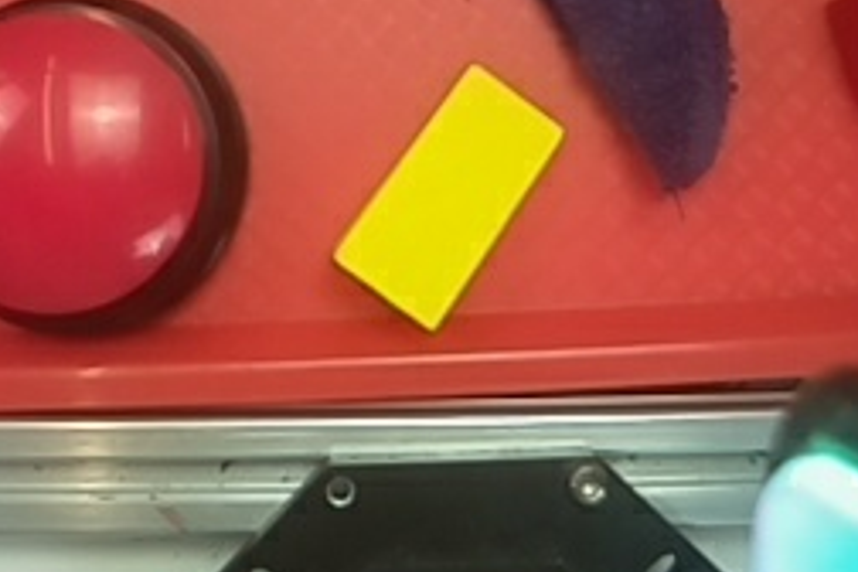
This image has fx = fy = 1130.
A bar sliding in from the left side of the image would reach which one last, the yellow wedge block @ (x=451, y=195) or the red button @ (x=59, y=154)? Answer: the yellow wedge block
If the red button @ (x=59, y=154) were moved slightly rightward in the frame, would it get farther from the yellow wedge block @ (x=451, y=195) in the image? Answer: no
